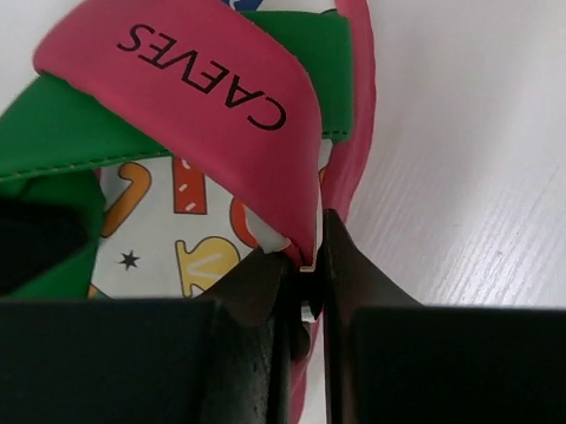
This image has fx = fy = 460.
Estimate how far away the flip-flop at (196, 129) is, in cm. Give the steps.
True size ≈ 8.7 cm
Edges: (53, 29), (320, 216)
Size in pixels = √((320 − 53)² + (216 − 29)²) = 326 px
Depth = focal length × true size / size in pixels = 460 × 8.7 / 326 = 12.3 cm
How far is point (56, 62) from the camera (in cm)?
11.7
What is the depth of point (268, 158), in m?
0.112
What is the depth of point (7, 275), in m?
0.128
